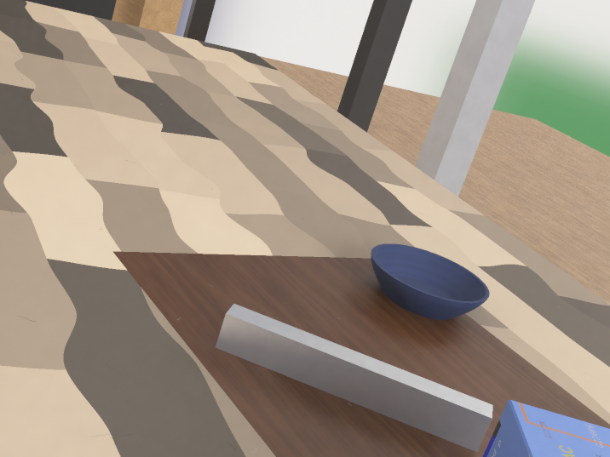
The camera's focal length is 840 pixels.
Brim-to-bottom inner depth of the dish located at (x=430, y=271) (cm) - 1.9 cm
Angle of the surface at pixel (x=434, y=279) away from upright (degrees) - 41 degrees
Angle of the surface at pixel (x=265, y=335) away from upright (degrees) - 0 degrees
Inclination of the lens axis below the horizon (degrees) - 19 degrees
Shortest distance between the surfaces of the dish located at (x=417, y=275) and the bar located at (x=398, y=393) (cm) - 11.6 cm
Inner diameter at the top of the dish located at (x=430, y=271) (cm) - 8.3 cm
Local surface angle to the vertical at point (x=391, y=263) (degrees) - 38 degrees
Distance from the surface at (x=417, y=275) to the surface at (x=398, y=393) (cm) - 20.6 cm
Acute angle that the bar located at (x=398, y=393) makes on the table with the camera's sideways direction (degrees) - 13 degrees
